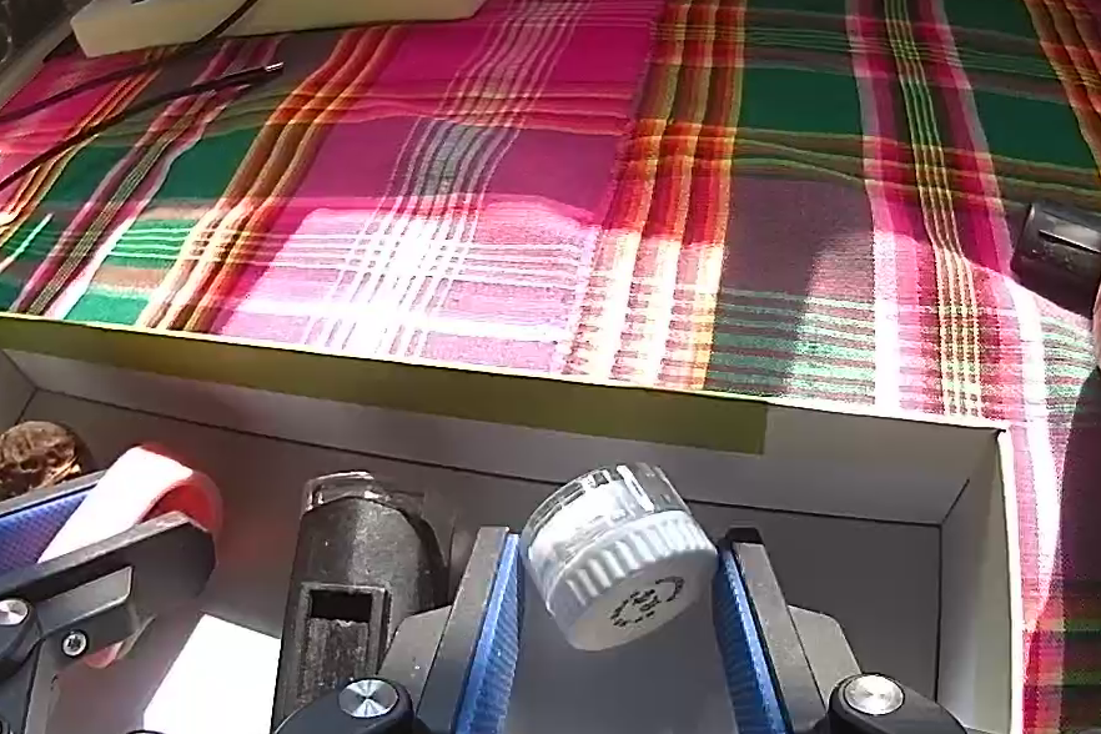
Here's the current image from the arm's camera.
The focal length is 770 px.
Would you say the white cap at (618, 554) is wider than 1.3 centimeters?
Yes.
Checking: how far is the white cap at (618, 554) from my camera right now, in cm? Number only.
10.8
